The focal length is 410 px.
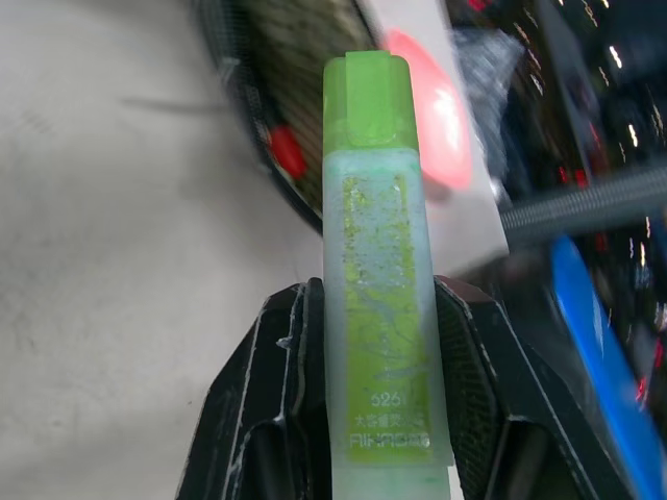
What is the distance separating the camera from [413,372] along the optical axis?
79 millimetres

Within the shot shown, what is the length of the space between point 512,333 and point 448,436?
23mm

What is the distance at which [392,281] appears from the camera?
3.32 inches

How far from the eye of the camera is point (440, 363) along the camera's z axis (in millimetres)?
80

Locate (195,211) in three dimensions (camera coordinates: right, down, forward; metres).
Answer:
(-0.071, -0.022, 0.215)

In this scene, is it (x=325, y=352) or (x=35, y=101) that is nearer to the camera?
(x=325, y=352)

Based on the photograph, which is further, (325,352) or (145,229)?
(145,229)

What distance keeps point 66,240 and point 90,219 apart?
14 millimetres

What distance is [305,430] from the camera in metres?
0.061

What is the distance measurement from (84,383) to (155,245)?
0.067 m

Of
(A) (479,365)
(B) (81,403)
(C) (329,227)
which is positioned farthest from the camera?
(B) (81,403)

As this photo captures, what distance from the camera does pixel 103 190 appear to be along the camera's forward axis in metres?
0.183

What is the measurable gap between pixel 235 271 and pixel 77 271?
0.078 meters

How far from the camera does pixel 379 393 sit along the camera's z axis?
0.078 meters

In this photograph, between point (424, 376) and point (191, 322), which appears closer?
point (424, 376)

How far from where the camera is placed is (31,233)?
0.158 meters

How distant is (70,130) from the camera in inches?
6.98

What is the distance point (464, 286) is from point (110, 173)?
0.554ft

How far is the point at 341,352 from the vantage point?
80mm

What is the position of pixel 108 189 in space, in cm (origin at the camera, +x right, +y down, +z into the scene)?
(-10.0, -2.9, 18.4)

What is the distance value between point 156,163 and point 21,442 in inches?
5.11

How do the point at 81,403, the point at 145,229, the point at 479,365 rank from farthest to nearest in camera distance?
the point at 145,229 > the point at 81,403 > the point at 479,365

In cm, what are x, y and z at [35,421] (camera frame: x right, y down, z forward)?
(-10.6, 6.0, 14.5)
